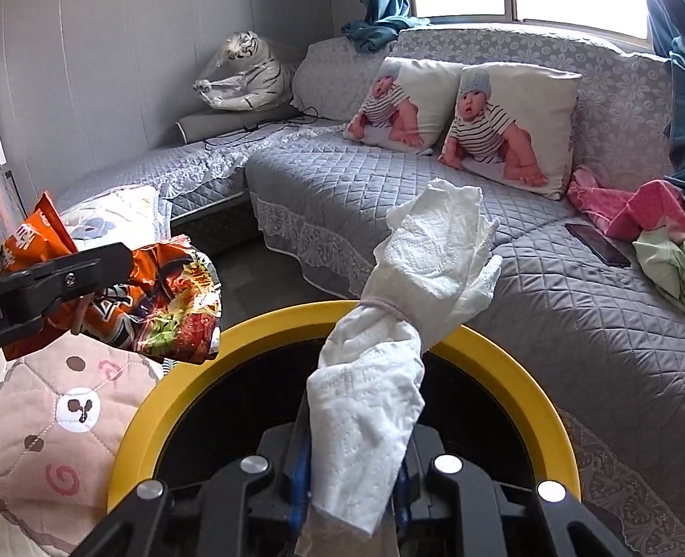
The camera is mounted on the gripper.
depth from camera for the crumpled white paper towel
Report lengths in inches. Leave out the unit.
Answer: 3.5
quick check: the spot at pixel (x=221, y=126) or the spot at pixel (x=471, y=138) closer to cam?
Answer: spot at pixel (x=471, y=138)
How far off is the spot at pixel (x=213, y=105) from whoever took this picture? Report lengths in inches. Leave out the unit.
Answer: 64.6
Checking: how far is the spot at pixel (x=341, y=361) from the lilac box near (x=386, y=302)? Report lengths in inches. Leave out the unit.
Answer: No lilac box visible
